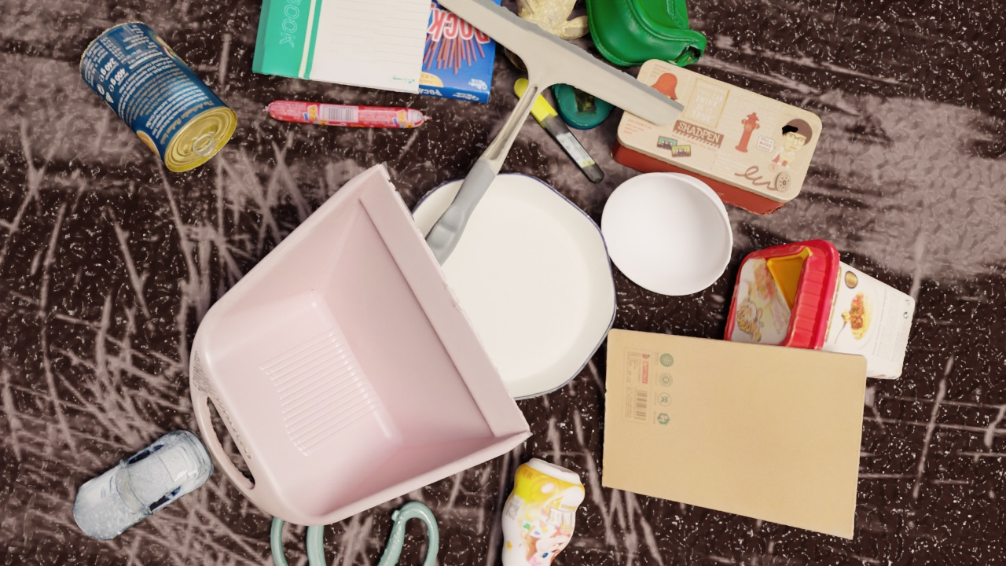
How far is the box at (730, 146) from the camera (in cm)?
66.9
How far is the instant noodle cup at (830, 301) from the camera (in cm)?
64.2
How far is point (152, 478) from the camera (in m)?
0.599
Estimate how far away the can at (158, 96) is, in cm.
62.9
